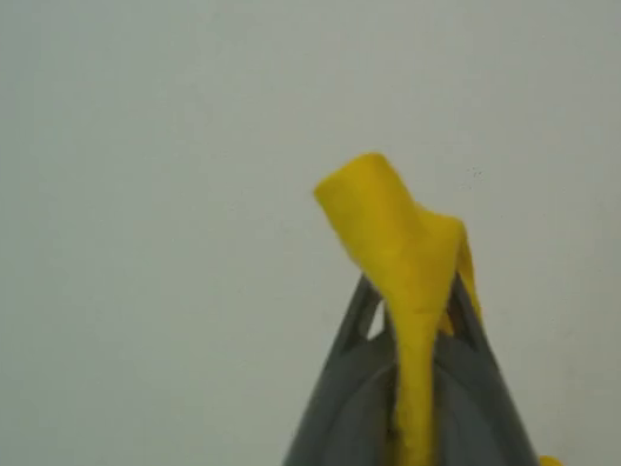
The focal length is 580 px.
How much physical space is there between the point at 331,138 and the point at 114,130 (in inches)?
4.84

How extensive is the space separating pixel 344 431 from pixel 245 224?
29.3cm

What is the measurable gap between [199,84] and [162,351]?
0.155 metres

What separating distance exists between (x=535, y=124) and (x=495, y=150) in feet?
0.114

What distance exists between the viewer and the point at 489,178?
0.366 m

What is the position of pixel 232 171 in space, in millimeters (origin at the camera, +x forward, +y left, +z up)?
(361, 46, 37)

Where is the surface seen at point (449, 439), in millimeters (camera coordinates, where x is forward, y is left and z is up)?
(68, -16, -24)

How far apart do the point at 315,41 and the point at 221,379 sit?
8.21 inches

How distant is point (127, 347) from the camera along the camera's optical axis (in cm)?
35.1

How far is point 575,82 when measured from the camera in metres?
0.371

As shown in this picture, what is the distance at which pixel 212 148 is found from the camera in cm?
36.1

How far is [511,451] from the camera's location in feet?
0.207

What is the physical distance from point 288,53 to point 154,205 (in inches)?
4.74

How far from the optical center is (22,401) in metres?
0.347

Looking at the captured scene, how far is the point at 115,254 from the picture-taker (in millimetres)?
355

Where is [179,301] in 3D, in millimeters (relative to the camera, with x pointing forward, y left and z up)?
(354, 72, -38)

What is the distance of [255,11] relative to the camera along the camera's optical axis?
0.367 m

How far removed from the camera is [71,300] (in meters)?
0.352
